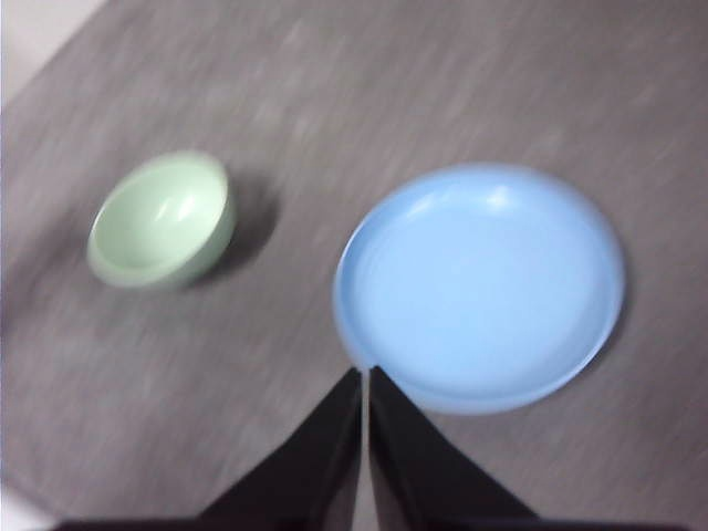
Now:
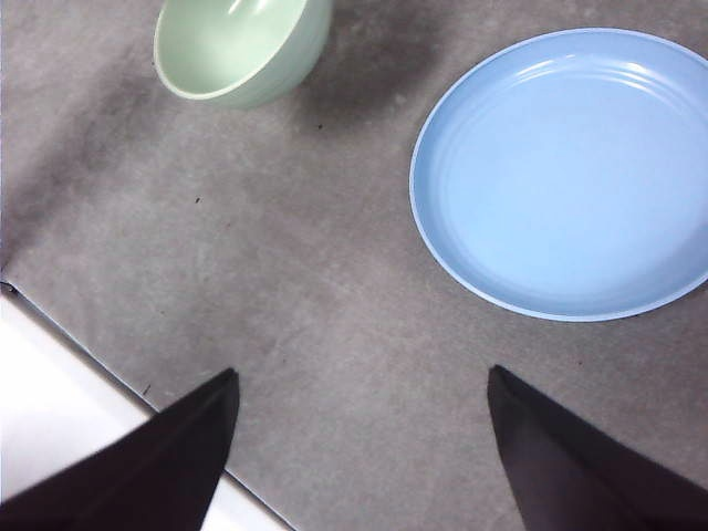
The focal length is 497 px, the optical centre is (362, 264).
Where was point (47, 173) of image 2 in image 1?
out of view
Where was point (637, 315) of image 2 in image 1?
[545, 398]
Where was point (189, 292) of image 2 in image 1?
[136, 425]
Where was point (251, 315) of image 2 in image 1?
[199, 441]
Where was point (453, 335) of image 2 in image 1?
hidden
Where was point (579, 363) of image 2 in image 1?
[503, 449]
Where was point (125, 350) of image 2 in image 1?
[71, 492]
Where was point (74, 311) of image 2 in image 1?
[19, 457]
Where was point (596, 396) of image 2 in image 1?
[522, 479]
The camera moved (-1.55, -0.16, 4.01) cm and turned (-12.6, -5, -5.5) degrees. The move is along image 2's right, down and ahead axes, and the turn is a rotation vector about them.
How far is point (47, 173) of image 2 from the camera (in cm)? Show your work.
In image 1: out of view, so can't triangulate
Depth ≈ 49.7 cm
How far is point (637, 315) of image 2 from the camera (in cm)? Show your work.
In image 1: (545, 398)
Lens distortion: small
Corrected for the turn = (545, 398) rotated by (12.6, 5, 5.5) degrees = (579, 307)
Disparity in x = 579 - 637 = -58 px
Pixels from centre = 579 - 362 = 217 px
Depth = (focal length · move right - pixels from centre · move ahead) / disparity = (497 · (-1.55) - 217 · 4.01) / (-58) = (-770.35 - 870.17) / (-58) = -1640.52 / (-58) = 28.3 cm
